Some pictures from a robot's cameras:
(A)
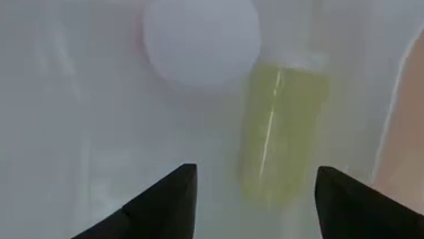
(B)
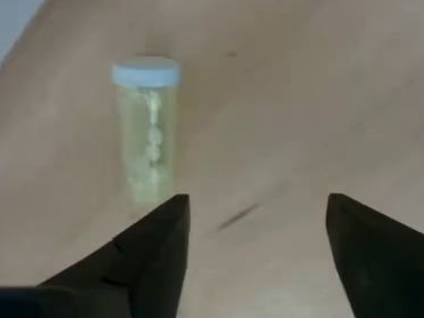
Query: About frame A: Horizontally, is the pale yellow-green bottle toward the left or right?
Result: right
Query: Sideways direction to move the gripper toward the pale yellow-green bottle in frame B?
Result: left
